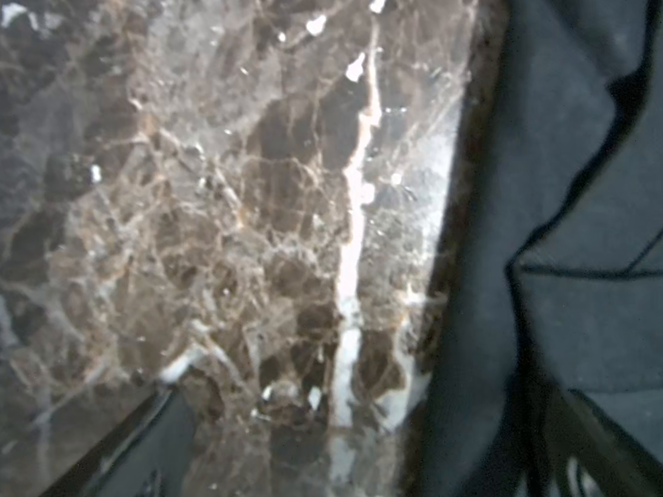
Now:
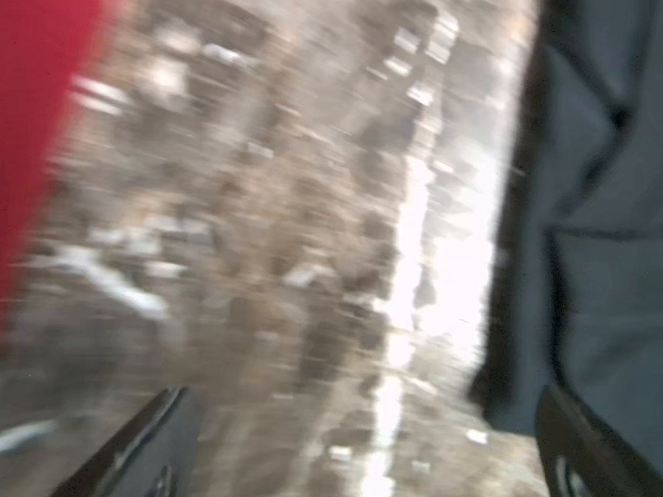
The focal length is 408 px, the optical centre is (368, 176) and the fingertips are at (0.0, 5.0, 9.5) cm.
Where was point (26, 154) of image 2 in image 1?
out of view
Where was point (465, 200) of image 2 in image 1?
[431, 229]
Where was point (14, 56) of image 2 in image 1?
out of view
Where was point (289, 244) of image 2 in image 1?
[150, 317]
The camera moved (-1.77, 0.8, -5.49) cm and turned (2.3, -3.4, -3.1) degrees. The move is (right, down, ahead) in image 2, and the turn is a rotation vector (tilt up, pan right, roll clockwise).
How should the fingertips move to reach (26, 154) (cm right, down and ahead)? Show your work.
Match in image 1: out of view, so can't triangulate
Estimated depth ~ 13.6 cm
Right of the camera = (x - centre x) * depth / focal length = (26 - 368) * 13.6 / 408 = -11.4 cm
Down from the camera = (y - centre y) * depth / focal length = (154 - 176) * 13.6 / 408 = -0.7 cm
Offset = (right, down, depth) - fingertips = (-11.4, -0.7, 13.6) - (0.0, 5.0, 9.5) = (-11.4, -5.7, 4.1) cm
Between the fingers? no
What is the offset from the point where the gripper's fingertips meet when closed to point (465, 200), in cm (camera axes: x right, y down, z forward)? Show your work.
Match in image 1: (431, 229)
Lens distortion: small
With the camera's turn undone = (431, 229) rotated by (-2.3, 3.4, 3.1) degrees = (453, 250)
Parallax in y = 250 - 200 = 50 px
Pixels from centre = 250 - 176 = 74 px
Depth = (focal length * move down - pixels from centre * move ahead) / parallax = (408 * 0.8 - 74 * (-5.49)) / 50 = (326.4 - (-406.26)) / 50 = 732.66 / 50 = 14.7 cm
Right of the camera = (x - centre x) * depth / focal length = (465 - 368) * 14.7 / 408 = 3.5 cm
Down from the camera = (y - centre y) * depth / focal length = (200 - 176) * 14.7 / 408 = 0.9 cm
Offset = (right, down, depth) - fingertips = (3.5, 0.9, 14.7) - (0.0, 5.0, 9.5) = (3.5, -4.1, 5.2) cm
Between the fingers? no
